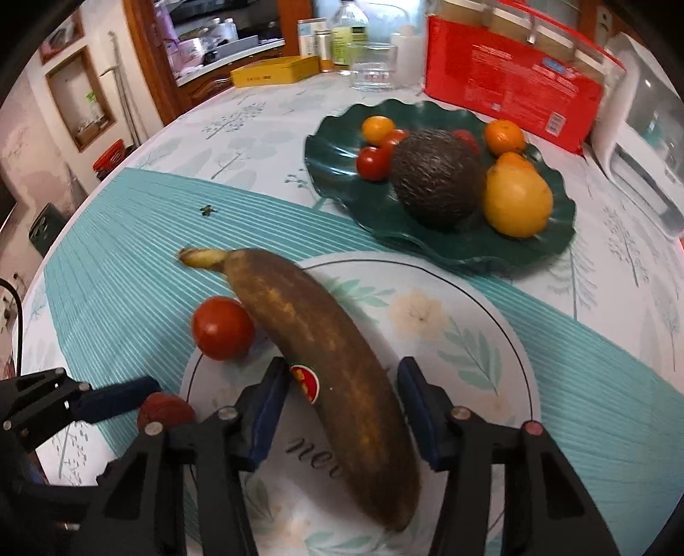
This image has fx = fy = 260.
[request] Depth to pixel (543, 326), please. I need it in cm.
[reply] 13.0 centimetres
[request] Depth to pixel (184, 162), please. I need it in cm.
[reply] 25.0 centimetres
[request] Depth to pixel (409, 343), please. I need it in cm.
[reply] 13.3 centimetres
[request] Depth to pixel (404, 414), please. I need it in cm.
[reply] 10.0 centimetres
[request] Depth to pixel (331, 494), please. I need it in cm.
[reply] 9.7 centimetres
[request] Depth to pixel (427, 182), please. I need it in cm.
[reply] 13.1 centimetres
